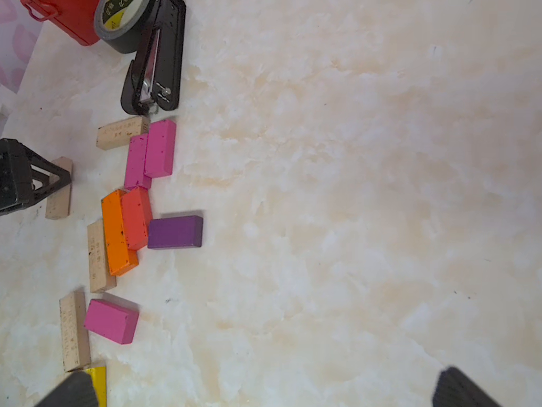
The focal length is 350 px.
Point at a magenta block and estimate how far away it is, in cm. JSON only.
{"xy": [110, 321], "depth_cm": 36.5}
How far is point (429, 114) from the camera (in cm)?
29.2
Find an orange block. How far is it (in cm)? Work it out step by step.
Pixel: (124, 261)
Endpoints: (109, 194), (125, 272)
Span in pixels = √((125 − 109)² + (272 − 194)²) = 80 px
True span ≈ 9.0 cm
Depth = focal length × true span ÷ span in pixels = 350 × 9.0 ÷ 80 = 39.4 cm
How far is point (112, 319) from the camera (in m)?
0.36
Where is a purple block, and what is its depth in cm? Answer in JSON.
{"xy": [173, 231], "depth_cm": 36.1}
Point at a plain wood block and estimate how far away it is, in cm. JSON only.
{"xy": [117, 132], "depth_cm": 43.8}
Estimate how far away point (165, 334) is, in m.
0.35
